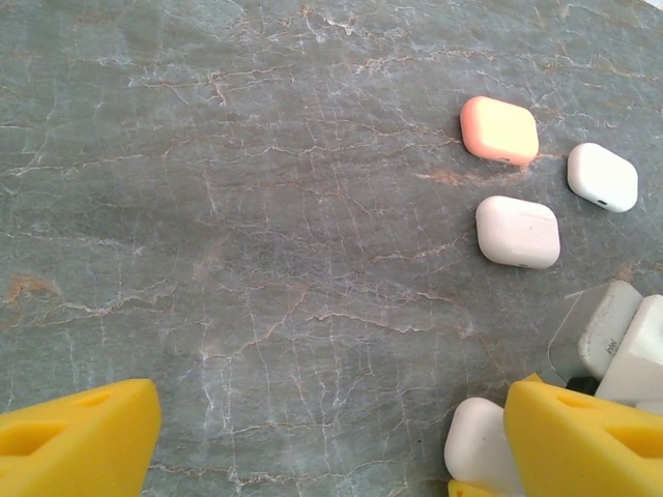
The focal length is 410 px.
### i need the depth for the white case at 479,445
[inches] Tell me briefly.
The depth of the white case at 479,445 is 7.8 inches.

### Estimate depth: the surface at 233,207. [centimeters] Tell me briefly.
The distance between the lens and the surface at 233,207 is 21.6 centimeters.

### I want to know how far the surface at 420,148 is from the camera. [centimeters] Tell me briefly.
The z-distance from the camera to the surface at 420,148 is 27.3 centimeters.

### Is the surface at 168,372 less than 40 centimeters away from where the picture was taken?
Yes.

